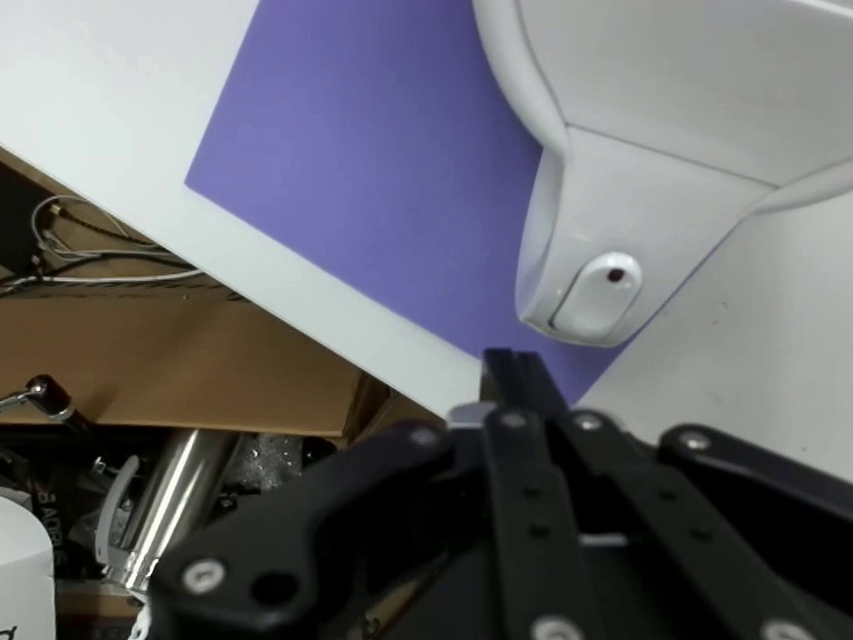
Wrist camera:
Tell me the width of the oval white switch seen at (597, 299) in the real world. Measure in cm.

1.6cm

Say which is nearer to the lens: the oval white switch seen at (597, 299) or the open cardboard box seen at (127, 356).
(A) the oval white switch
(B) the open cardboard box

A

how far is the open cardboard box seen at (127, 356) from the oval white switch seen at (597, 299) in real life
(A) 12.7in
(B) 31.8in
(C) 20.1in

B

